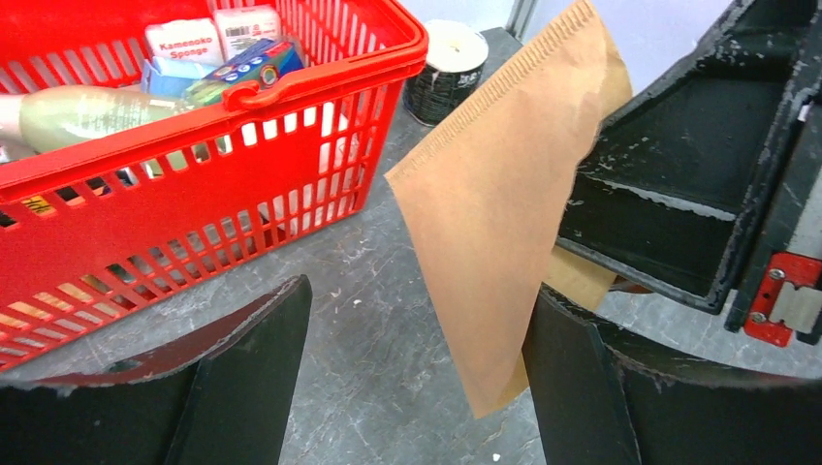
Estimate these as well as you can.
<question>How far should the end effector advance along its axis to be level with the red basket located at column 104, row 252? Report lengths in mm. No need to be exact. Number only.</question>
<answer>104</answer>
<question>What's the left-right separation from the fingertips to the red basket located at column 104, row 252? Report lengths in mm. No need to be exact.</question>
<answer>left 228</answer>
